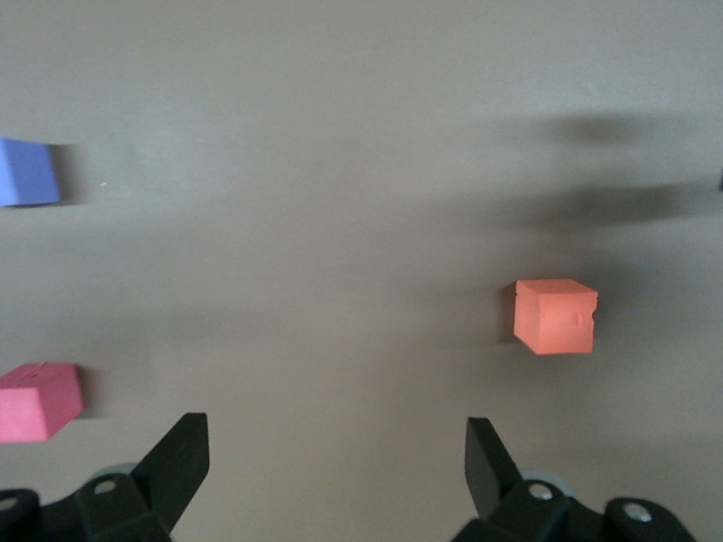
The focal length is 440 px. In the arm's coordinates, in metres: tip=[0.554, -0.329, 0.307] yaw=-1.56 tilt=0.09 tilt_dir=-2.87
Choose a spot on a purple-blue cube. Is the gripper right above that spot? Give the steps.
Purple-blue cube: pixel (25, 173)
Spot straight below the gripper: (348, 281)
Offset right in the image ≈ -0.300 m
Offset up in the image ≈ 0.119 m
Image right, in the arm's axes = (cos(yaw), sin(yaw)) = (cos(-1.56), sin(-1.56)) = (0.011, -1.000)
Image up, in the arm's axes = (-sin(yaw), cos(yaw)) = (1.000, 0.011)
Move = offset right × image right + offset up × image up = -0.300 × (0.011, -1.000) + 0.119 × (1.000, 0.011) = (0.116, 0.301) m
Goal = tip + move = (0.554, -0.329) + (0.116, 0.301) = (0.670, -0.028) m
Distance to move = √(0.116² + 0.301²) = 0.323 m
Lined up (within 0.02 m)? 0.323 ≥ 0.02, so no
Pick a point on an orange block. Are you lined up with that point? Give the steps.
Orange block: pixel (555, 316)
Spot straight below the gripper: (348, 281)
Offset right in the image ≈ 0.202 m
Offset up in the image ≈ -0.028 m
Image right, in the arm's axes = (cos(yaw), sin(yaw)) = (cos(-1.56), sin(-1.56)) = (0.011, -1.000)
Image up, in the arm's axes = (-sin(yaw), cos(yaw)) = (1.000, 0.011)
Move = offset right × image right + offset up × image up = 0.202 × (0.011, -1.000) + (-0.028) × (1.000, 0.011) = (-0.026, -0.202) m
Goal = tip + move = (0.554, -0.329) + (-0.026, -0.202) = (0.528, -0.531) m
Distance to move = √((-0.026)² + (-0.202)²) = 0.204 m
Lined up (within 0.02 m)? 0.204 ≥ 0.02, so no
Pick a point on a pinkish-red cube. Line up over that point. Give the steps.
Pinkish-red cube: pixel (37, 401)
Spot straight below the gripper: (348, 281)
Offset right in the image ≈ -0.314 m
Offset up in the image ≈ -0.106 m
Image right, in the arm's axes = (cos(yaw), sin(yaw)) = (cos(-1.56), sin(-1.56)) = (0.011, -1.000)
Image up, in the arm's axes = (-sin(yaw), cos(yaw)) = (1.000, 0.011)
Move = offset right × image right + offset up × image up = -0.314 × (0.011, -1.000) + (-0.106) × (1.000, 0.011) = (-0.109, 0.313) m
Goal = tip + move = (0.554, -0.329) + (-0.109, 0.313) = (0.445, -0.016) m
Distance to move = √((-0.109)² + 0.313²) = 0.331 m
Lined up before moving (within 0.02 m)? 0.331 ≥ 0.02, so no
